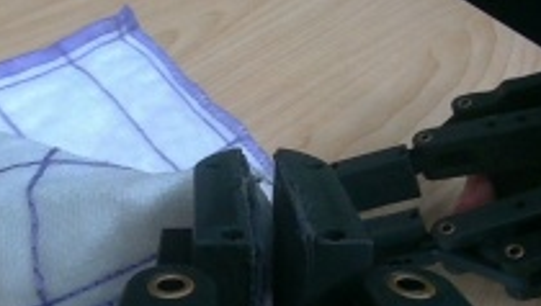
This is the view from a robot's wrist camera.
In this image, the depth of the surface at (470, 158) is roughly 0.220 m.
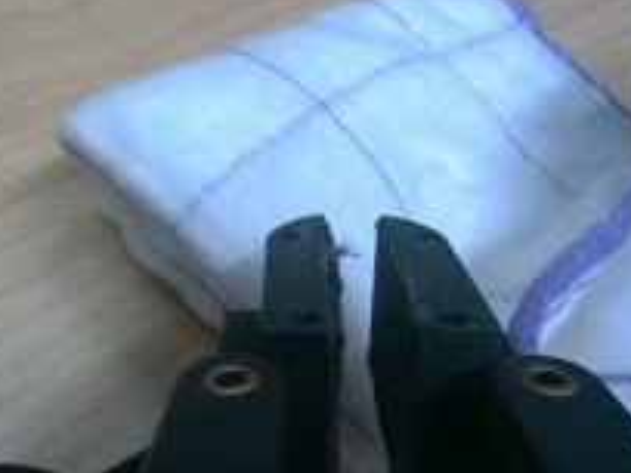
In this image, the depth of the cloth @ (375, 115) is roughly 0.127 m.
